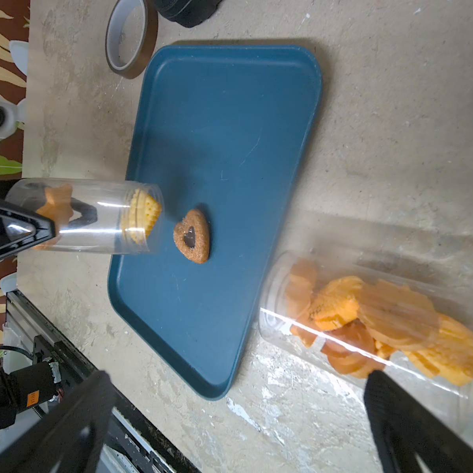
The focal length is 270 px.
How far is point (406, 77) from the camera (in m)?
0.175
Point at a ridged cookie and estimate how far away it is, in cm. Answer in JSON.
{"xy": [141, 219], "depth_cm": 23.0}
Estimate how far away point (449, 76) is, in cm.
16.2
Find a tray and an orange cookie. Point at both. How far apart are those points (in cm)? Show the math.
Tray: pixel (221, 123), depth ~ 26.0 cm
Orange cookie: pixel (58, 199), depth ~ 23.1 cm
Difference across the image ~ 15.9 cm
Depth difference = 26.0 - 23.1 = 2.9 cm
Straight-line distance = sqrt(difference across the image**2 + depth difference**2) = sqrt(15.9**2 + 2.9**2) = 16.2 cm
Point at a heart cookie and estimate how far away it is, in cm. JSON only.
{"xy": [193, 237], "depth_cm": 26.5}
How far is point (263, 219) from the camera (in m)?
0.233
